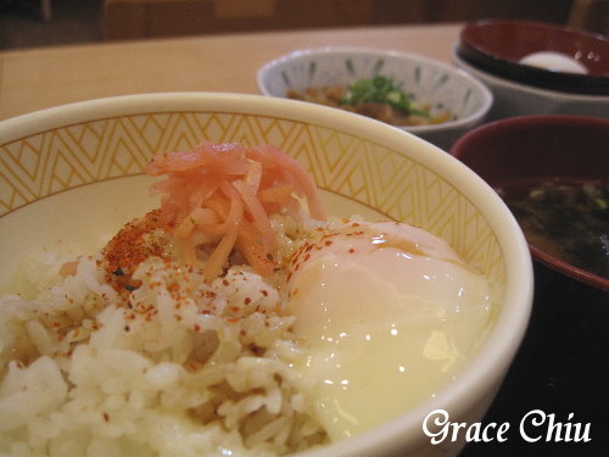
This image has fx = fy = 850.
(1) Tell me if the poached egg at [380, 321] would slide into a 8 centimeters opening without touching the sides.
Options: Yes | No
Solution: Yes
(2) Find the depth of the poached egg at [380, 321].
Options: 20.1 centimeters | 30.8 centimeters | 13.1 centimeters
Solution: 20.1 centimeters
